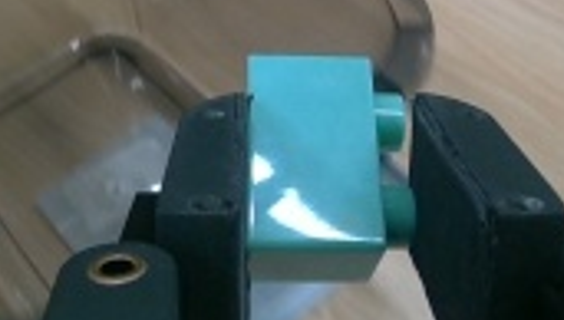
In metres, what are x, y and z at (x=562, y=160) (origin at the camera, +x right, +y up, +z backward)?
(0.125, 0.000, -0.322)

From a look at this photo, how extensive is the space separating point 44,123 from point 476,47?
0.222 m

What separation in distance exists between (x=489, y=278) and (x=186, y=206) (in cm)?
3.3

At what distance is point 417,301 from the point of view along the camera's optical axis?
0.942 ft

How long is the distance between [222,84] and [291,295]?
0.191 metres

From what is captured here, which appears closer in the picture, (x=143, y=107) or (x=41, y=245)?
(x=41, y=245)

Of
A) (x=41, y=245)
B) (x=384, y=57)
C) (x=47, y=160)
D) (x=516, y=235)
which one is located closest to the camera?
(x=516, y=235)

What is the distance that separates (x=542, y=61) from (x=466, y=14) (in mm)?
48

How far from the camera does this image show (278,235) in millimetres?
98

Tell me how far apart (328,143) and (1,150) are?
10.69 inches

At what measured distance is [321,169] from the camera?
0.108m

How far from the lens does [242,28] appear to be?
0.300m

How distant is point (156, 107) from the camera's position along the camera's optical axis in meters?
0.353

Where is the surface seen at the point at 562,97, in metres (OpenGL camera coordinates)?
(0.134, 0.030, -0.343)

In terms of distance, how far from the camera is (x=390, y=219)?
103 mm

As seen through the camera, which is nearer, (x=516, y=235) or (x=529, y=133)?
(x=516, y=235)

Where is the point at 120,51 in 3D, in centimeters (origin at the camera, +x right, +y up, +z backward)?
(-8.6, 5.8, -37.8)

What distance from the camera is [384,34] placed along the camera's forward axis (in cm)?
20.7

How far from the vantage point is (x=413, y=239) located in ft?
0.336

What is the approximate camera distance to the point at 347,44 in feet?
0.791

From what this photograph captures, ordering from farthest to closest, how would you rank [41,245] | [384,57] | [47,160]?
1. [47,160]
2. [41,245]
3. [384,57]

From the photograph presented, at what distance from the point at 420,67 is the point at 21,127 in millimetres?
232

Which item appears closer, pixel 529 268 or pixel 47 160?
pixel 529 268
